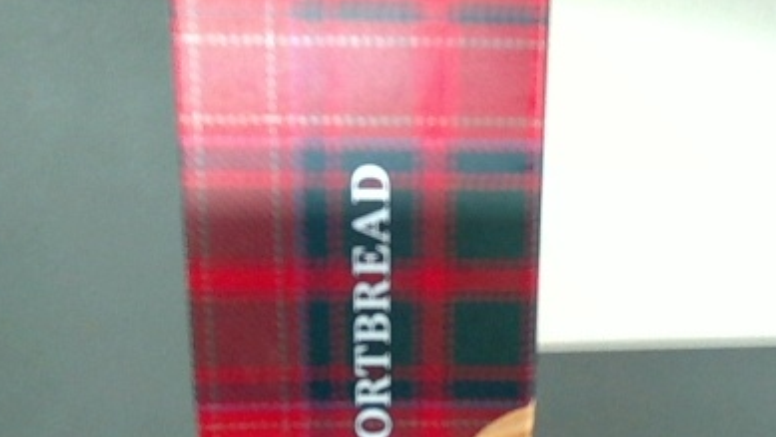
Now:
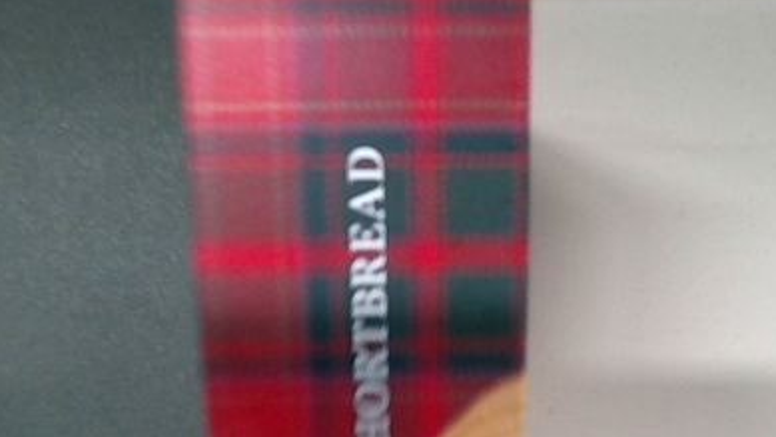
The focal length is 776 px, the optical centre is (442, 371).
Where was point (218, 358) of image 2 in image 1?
moved
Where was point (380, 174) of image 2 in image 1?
moved
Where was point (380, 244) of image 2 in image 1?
moved
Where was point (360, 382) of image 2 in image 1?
moved
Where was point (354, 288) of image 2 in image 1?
moved
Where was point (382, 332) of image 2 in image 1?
moved
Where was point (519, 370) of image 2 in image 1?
moved
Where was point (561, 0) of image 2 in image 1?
out of view
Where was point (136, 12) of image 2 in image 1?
out of view
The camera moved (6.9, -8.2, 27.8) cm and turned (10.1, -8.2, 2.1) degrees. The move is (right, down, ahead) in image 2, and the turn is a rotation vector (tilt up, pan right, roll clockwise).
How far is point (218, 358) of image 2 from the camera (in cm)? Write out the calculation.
In image 1: it moved, so can't triangulate
Depth ≈ 9.2 cm
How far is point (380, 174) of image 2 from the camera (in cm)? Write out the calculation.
In image 1: it moved, so can't triangulate
Depth ≈ 8.9 cm
